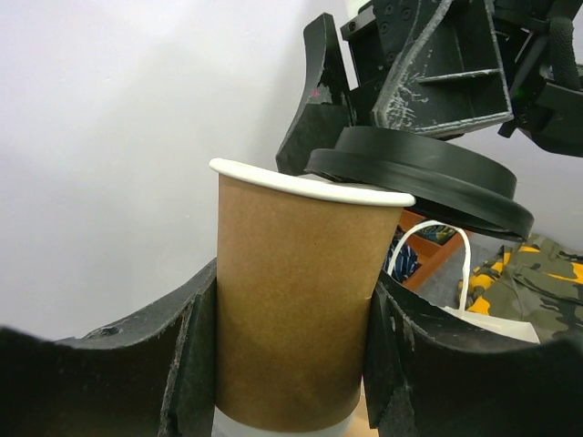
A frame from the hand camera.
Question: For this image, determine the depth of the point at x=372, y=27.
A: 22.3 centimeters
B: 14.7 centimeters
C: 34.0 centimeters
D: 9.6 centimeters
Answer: A

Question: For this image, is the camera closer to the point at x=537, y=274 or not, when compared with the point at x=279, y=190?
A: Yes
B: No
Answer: B

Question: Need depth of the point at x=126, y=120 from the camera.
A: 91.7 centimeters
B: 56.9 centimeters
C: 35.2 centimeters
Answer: B

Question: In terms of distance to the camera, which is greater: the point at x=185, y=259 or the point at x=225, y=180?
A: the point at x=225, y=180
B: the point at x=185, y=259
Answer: B

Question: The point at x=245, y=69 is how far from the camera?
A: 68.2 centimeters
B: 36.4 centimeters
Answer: A

